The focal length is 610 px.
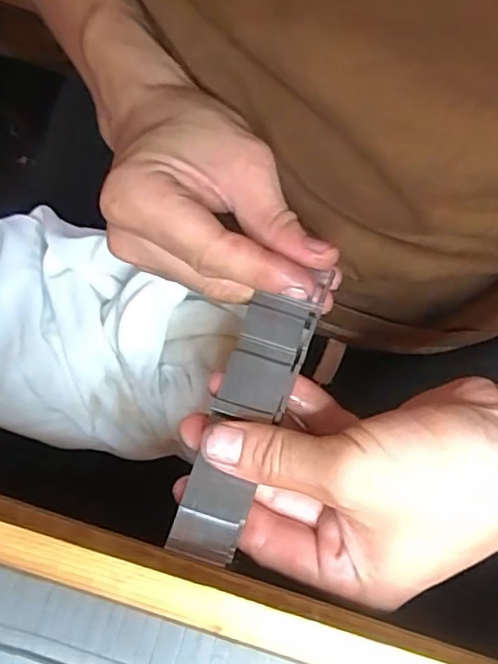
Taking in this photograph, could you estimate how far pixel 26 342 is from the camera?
406 millimetres

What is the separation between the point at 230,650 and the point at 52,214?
1.274 feet

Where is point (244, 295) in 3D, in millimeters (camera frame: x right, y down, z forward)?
(-2, -14, 284)

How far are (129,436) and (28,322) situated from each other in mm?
102

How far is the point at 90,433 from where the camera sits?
1.320ft

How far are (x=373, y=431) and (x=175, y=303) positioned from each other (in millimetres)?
199

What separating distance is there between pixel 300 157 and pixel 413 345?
0.14 metres

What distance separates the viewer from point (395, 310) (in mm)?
404

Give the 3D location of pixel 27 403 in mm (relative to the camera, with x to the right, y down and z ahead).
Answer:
(-148, 50, 401)

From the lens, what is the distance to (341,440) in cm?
21.2

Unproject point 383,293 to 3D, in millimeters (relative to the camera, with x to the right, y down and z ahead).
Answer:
(87, -21, 403)

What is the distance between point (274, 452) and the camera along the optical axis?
0.23 m

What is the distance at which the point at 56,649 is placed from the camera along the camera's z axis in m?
0.20

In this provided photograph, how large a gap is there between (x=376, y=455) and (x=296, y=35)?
17.1cm

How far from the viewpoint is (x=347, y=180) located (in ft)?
1.09

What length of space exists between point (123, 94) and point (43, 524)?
21.1cm

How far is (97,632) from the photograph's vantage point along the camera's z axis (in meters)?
0.20

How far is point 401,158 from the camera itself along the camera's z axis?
0.974 feet
